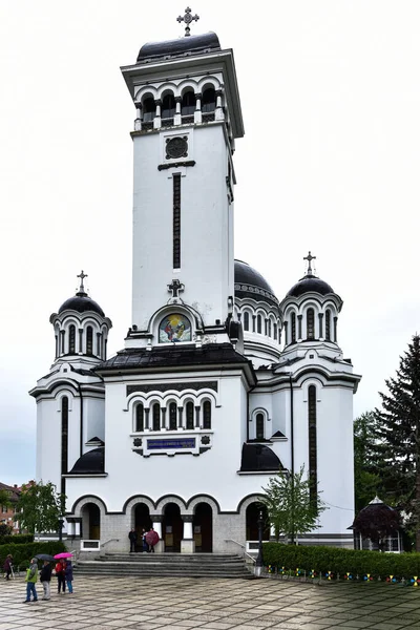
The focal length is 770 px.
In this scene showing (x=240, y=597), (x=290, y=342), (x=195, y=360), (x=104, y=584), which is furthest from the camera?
(x=290, y=342)

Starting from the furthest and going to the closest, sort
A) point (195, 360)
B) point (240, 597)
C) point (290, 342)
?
point (290, 342) > point (195, 360) > point (240, 597)

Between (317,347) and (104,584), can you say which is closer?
(104,584)

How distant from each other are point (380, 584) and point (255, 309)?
77.3 ft

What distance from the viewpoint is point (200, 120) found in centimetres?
3447

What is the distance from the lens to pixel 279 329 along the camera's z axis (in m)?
45.3

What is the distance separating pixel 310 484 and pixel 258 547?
5.58 m

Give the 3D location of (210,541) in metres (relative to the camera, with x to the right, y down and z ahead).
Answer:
(0.02, 8.87, 30.02)

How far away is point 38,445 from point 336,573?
18271 millimetres

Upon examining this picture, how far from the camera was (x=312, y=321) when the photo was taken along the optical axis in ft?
119

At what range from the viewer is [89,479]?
3075cm

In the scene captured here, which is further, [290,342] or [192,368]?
[290,342]

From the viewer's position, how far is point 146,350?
106 feet

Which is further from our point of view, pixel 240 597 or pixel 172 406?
pixel 172 406

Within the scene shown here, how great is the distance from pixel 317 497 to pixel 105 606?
1600 cm

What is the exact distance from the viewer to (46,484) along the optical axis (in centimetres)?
3412

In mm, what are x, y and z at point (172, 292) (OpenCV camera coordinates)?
(-1599, -968, 32844)

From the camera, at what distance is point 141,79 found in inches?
1390

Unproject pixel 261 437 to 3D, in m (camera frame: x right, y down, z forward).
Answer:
(2.34, 5.50, 34.44)

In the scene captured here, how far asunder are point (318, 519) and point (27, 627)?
19072 millimetres

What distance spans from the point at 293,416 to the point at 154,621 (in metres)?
18.9

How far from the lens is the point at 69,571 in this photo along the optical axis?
20.8 meters

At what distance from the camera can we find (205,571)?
83.6 feet
